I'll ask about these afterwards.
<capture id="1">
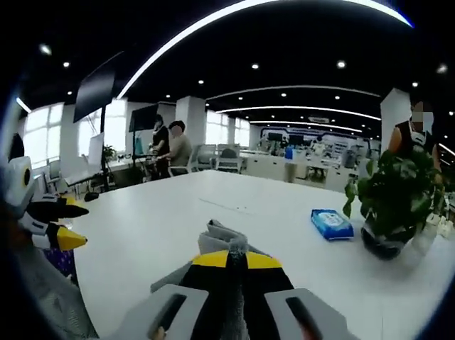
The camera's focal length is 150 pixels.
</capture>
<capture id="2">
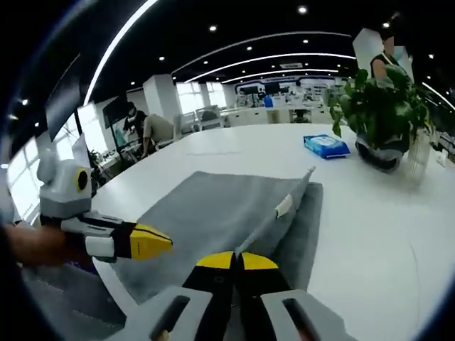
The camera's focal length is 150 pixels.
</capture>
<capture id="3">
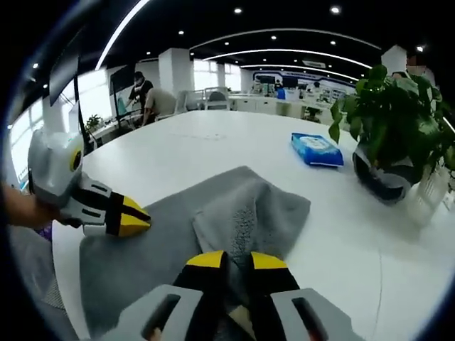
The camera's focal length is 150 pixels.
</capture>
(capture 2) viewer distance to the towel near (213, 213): 28 cm.
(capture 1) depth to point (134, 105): 334 cm.
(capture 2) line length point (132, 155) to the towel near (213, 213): 217 cm.
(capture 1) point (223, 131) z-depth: 568 cm.
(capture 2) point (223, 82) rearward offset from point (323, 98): 316 cm.
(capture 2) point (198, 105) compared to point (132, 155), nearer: Point (132, 155).
